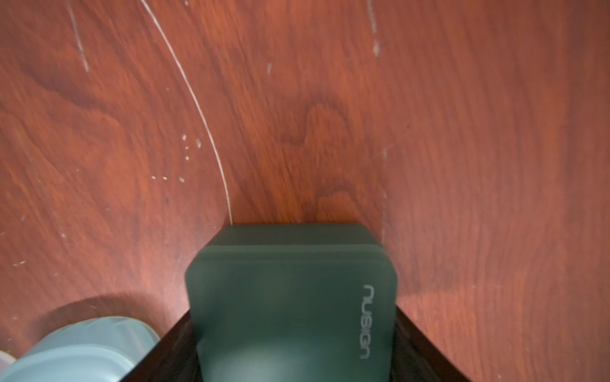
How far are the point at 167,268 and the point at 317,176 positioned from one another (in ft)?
0.26

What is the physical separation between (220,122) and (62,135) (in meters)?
0.06

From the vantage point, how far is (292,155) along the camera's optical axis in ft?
0.28

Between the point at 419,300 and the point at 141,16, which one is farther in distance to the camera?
the point at 419,300

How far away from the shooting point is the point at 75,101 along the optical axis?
82mm

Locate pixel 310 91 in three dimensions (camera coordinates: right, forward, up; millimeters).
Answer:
(4, 80, 34)

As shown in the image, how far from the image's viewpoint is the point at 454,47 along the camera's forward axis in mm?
76

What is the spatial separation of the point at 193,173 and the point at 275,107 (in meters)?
0.04

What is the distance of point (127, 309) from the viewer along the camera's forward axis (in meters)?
0.11

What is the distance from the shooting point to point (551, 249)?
0.306ft

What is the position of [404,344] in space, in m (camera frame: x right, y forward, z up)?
(0.036, 0.072, -0.048)

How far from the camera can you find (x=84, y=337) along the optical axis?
99 mm

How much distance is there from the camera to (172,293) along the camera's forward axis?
0.10m

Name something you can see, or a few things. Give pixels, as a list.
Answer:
- dark green pencil case (290, 307)

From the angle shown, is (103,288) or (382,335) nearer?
(382,335)

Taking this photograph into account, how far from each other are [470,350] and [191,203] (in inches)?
5.87

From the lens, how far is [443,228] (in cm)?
9.3
